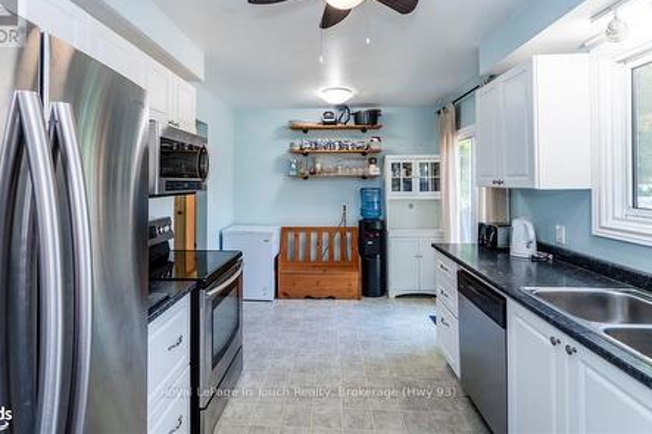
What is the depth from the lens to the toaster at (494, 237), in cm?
272.7
